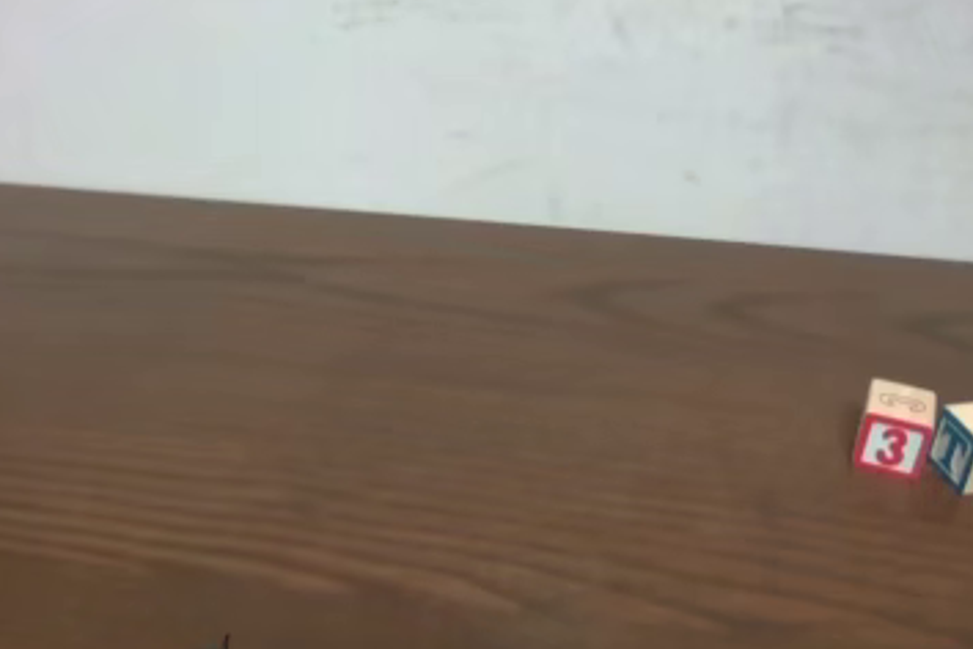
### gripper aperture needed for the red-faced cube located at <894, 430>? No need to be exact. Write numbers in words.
three centimetres

